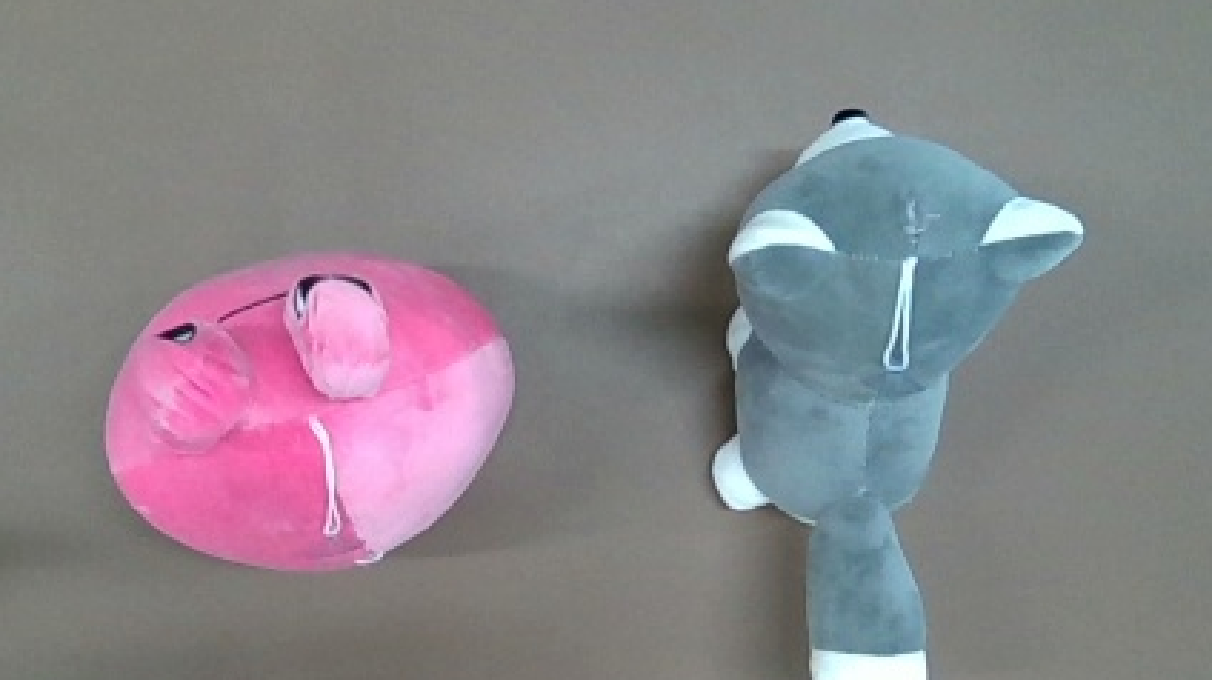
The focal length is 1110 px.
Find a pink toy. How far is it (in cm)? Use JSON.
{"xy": [313, 401], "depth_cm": 43.8}
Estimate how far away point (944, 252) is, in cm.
43.5
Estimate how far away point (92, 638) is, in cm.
61.4
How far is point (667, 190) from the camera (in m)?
0.589
